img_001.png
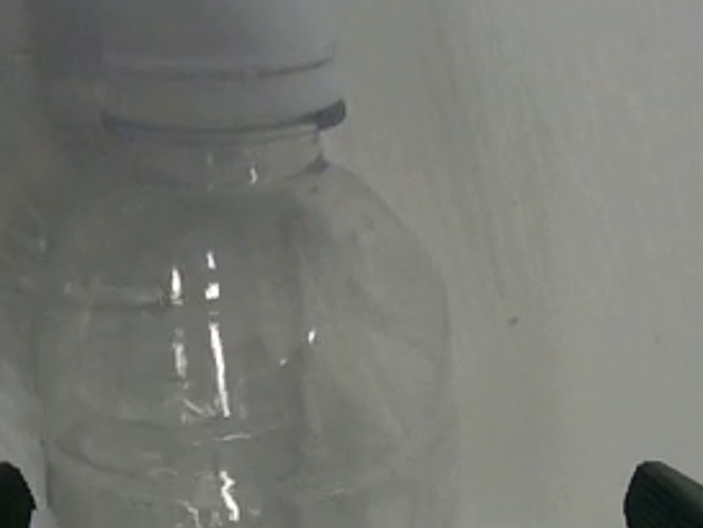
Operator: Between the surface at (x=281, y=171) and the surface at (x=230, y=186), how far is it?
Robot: About 10 millimeters
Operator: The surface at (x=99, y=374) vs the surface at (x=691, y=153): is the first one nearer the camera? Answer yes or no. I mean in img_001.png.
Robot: Yes
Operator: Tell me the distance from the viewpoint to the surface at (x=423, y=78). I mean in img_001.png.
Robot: About 187 millimeters
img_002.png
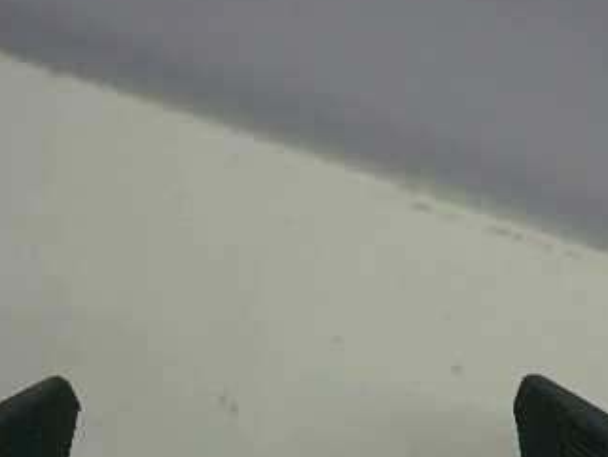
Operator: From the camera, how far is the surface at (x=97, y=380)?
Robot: About 502 millimeters
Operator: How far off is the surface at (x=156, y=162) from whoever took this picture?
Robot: About 611 millimeters
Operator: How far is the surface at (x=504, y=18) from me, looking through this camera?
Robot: About 545 millimeters
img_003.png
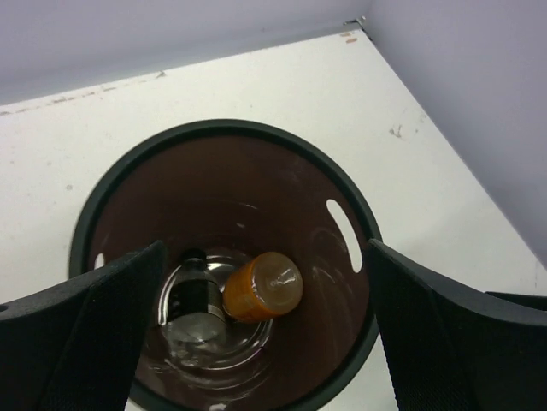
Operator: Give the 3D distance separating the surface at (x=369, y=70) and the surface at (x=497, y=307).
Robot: About 680 millimeters
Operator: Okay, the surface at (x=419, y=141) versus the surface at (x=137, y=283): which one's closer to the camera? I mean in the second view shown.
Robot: The surface at (x=137, y=283)
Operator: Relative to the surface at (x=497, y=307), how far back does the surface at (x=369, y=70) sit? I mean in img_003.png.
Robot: About 595 millimeters
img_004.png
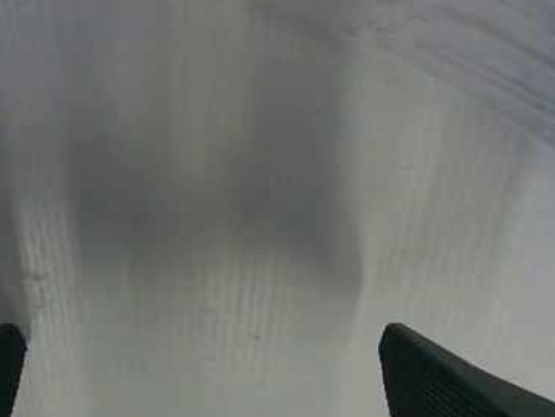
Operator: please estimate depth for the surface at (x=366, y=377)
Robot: About 178 millimeters
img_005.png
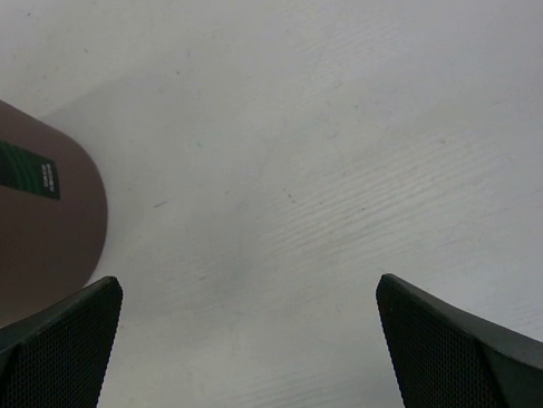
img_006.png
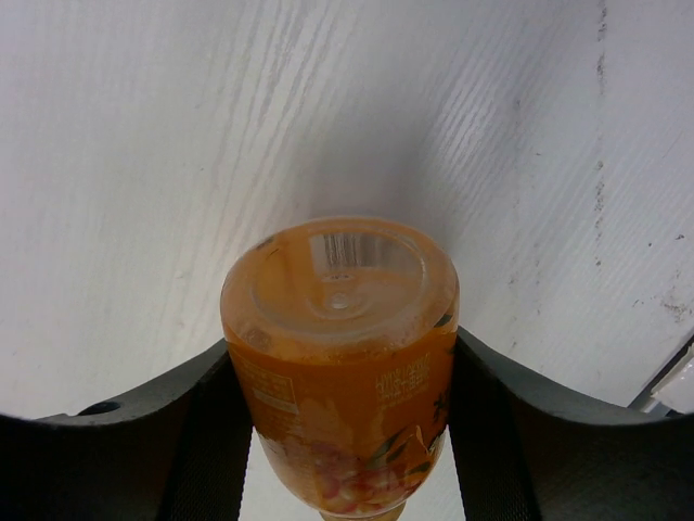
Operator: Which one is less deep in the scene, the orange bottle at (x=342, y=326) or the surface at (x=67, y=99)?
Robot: The orange bottle at (x=342, y=326)
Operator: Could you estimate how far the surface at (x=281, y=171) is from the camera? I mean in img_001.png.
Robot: About 179 millimeters
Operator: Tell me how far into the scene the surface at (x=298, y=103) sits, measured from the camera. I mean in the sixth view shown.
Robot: About 144 millimeters
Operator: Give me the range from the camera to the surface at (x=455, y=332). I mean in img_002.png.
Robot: About 589 millimeters
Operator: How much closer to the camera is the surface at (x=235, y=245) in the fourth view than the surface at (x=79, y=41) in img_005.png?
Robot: 206 millimeters
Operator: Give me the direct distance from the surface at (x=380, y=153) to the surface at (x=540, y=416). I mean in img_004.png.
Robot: About 79 millimeters
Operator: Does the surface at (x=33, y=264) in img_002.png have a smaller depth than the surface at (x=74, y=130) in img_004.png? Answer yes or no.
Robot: No
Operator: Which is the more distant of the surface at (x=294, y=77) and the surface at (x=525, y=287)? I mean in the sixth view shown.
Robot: The surface at (x=525, y=287)
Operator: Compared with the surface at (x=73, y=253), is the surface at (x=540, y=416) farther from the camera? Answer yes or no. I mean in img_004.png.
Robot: No
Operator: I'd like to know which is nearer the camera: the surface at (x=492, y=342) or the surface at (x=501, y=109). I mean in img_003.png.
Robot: The surface at (x=492, y=342)
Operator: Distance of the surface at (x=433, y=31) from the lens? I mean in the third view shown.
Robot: About 639 millimeters
